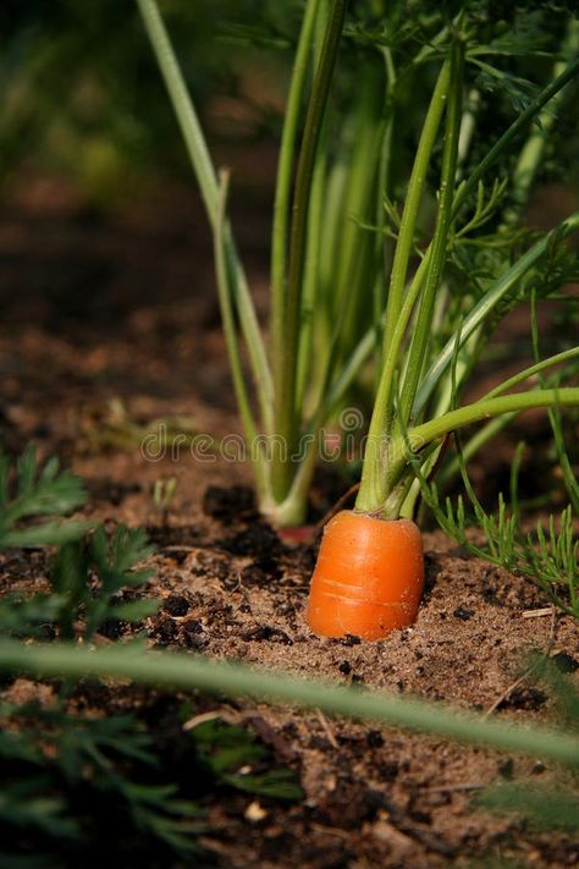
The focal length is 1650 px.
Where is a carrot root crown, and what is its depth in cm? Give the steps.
Position in the image: (367, 577)
Endpoints: (338, 636), (393, 520)
Size in the image = sqrt((393 - 338)**2 + (636 - 520)**2) = 128 px
Actual size ~ 3.8 cm
Depth = focal length * actual size / size in the image = 1650 * 3.8 / 128 = 49.0 cm
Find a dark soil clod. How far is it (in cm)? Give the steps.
Position in the image: (229, 502)
Endpoints: (203, 501), (254, 502)
Size in the image = sqrt((254 - 203)**2 + (502 - 501)**2) = 51 px
Actual size ~ 1.9 cm
Depth = focal length * actual size / size in the image = 1650 * 1.9 / 51 = 61.5 cm
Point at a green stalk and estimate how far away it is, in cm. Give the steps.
Position in the image: (400, 302)
Endpoints: (367, 507), (447, 60)
Size in the image = sqrt((447 - 367)**2 + (507 - 60)**2) = 454 px
Actual size ~ 13.3 cm
Depth = focal length * actual size / size in the image = 1650 * 13.3 / 454 = 48.3 cm
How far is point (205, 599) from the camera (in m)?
0.503
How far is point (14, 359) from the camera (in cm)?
78.2
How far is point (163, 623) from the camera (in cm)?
48.5
